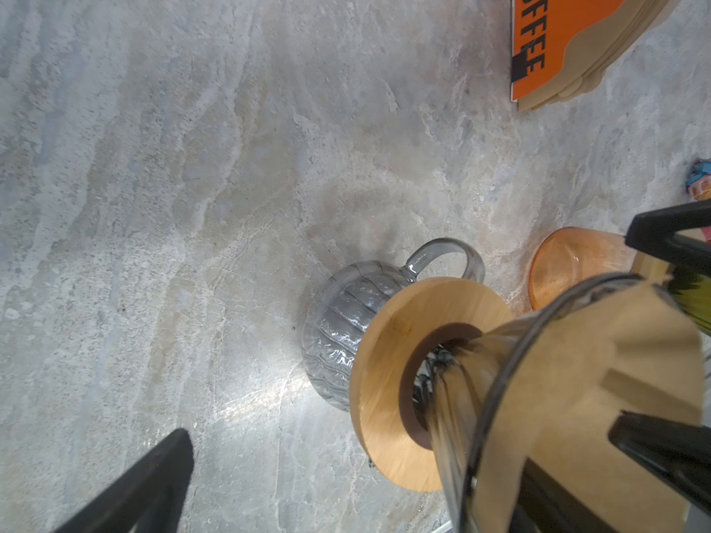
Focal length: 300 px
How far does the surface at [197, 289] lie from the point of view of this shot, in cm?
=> 20 cm
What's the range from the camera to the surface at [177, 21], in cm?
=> 18 cm
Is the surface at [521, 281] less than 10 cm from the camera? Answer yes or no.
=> no
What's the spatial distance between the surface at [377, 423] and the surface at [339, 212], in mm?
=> 147 mm
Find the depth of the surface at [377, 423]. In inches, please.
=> 5 in
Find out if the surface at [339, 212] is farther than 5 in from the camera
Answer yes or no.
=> yes
